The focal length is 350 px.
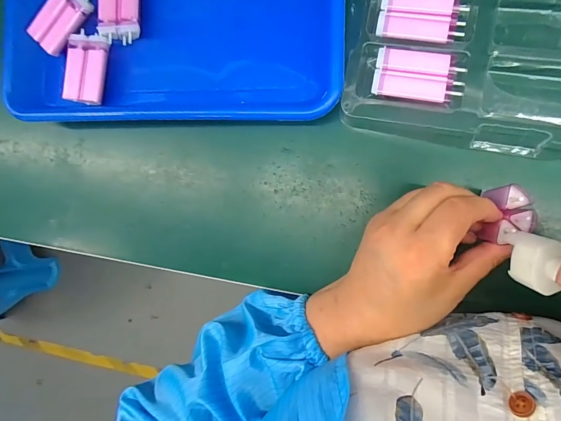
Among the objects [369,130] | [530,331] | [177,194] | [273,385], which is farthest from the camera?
[177,194]

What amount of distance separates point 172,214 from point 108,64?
16.0 cm

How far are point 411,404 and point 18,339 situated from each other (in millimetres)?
1735

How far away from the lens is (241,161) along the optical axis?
0.330m

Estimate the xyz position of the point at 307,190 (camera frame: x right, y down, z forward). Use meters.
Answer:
(0.026, -0.019, 0.310)

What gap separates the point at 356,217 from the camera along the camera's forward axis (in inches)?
11.72

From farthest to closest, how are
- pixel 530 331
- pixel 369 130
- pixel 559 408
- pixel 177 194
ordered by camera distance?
pixel 177 194 → pixel 369 130 → pixel 530 331 → pixel 559 408

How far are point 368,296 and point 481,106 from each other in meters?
0.180

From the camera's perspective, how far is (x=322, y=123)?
0.306m

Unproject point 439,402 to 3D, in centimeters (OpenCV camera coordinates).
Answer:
(8.4, 10.0, 17.9)

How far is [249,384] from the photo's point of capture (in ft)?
0.856

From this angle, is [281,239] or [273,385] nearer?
[273,385]

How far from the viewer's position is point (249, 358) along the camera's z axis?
0.827 feet

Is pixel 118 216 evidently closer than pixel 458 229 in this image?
No

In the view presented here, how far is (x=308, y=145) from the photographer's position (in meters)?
0.309

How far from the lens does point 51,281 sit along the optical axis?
1520 millimetres

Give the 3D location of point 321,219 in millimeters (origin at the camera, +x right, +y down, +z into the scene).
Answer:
(37, 7, 306)

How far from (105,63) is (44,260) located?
50.82 inches

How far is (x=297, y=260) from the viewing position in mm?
312

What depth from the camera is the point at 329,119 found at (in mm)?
306

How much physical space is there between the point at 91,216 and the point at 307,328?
0.243 m

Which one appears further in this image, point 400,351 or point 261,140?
point 261,140

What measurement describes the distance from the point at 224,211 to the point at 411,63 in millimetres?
210
